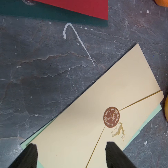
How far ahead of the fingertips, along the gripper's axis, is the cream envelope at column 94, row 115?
About 2.8 inches along the axis.
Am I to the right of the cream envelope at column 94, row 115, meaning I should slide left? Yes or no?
No
